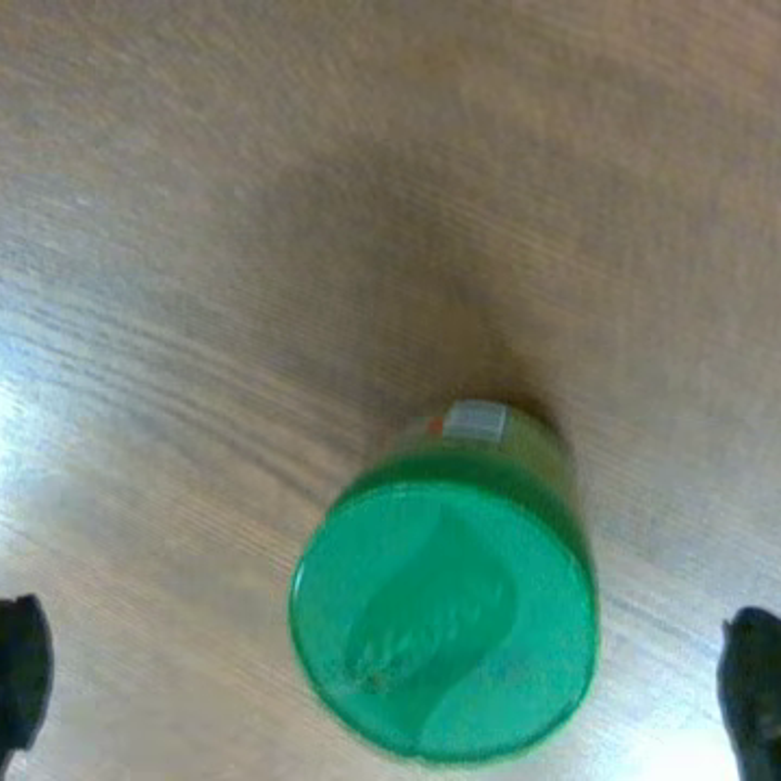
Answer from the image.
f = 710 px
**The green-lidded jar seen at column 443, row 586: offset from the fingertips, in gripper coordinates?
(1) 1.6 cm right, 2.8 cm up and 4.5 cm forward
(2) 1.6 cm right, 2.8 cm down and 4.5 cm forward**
(2) 1.6 cm right, 2.8 cm down and 4.5 cm forward

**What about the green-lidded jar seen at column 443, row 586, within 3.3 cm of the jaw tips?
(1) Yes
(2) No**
(2) No

